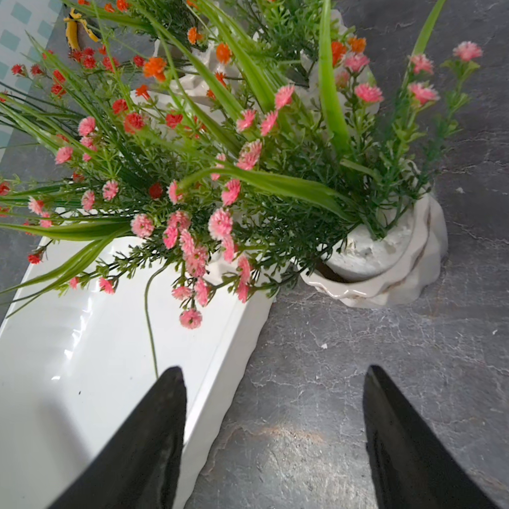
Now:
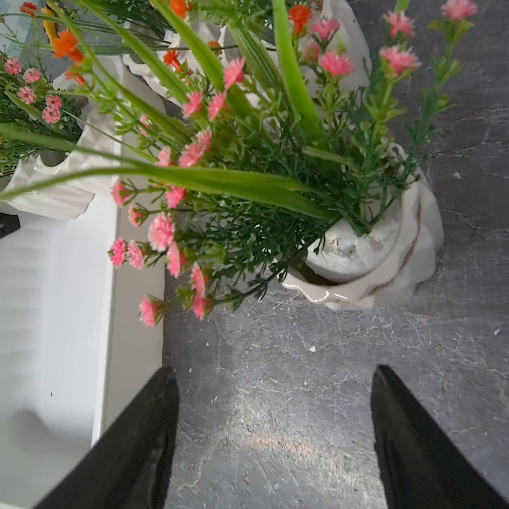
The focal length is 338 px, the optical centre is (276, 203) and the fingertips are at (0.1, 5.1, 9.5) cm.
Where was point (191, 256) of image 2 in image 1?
[241, 247]
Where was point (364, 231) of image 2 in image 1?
[380, 235]
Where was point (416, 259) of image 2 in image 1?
[425, 262]
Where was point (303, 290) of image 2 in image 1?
[324, 287]
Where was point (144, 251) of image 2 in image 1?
[199, 240]
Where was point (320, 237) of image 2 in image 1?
[343, 238]
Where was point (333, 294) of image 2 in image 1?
[352, 290]
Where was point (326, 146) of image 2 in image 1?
[354, 160]
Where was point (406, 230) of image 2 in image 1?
[417, 236]
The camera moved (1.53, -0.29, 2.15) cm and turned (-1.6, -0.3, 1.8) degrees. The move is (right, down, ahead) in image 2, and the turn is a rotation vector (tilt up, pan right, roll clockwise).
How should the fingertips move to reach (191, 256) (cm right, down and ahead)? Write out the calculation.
Match in image 1: (241, 247)
Lens distortion: small
Without the rotation = (241, 247) rotated by (1.6, 0.3, -1.8) degrees = (244, 238)
Parallax in x = 244 - 191 = 53 px
Pixels from centre = 244 - 276 = -32 px
Depth = (focal length × move right - pixels from centre × move ahead) / parallax = (338 × 1.53 - (-32) × 2.15) / 53 = (517.14 - (-68.8)) / 53 = 585.94 / 53 = 11.1 cm
Right of the camera = (x - centre x) × depth / focal length = (191 - 276) × 11.1 / 338 = -2.8 cm
Down from the camera = (y - centre y) × depth / focal length = (256 - 203) × 11.1 / 338 = 1.7 cm
From the fingertips = (right, down, depth) - fingertips = (-2.8, 1.7, 11.1) - (0.1, 5.1, 9.5) = (-2.9, -3.4, 1.6) cm
Is that point where the fingertips would close? no
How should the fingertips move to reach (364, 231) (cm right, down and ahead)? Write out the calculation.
Match in image 1: (380, 235)
Lens distortion: small
Without the rotation = (380, 235) rotated by (1.6, 0.3, -1.8) degrees = (383, 222)
Parallax in x = 383 - 364 = 19 px
Pixels from centre = 383 - 276 = 107 px
Depth = (focal length × move right - pixels from centre × move ahead) / parallax = (338 × 1.53 - 107 × 2.15) / 19 = (517.14 - 230.05) / 19 = 287.09 / 19 = 15.1 cm
Right of the camera = (x - centre x) × depth / focal length = (364 - 276) × 15.1 / 338 = 3.9 cm
Down from the camera = (y - centre y) × depth / focal length = (231 - 203) × 15.1 / 338 = 1.3 cm
From the fingertips = (right, down, depth) - fingertips = (3.9, 1.3, 15.1) - (0.1, 5.1, 9.5) = (3.8, -3.8, 5.6) cm
Is that point where the fingertips would close? no
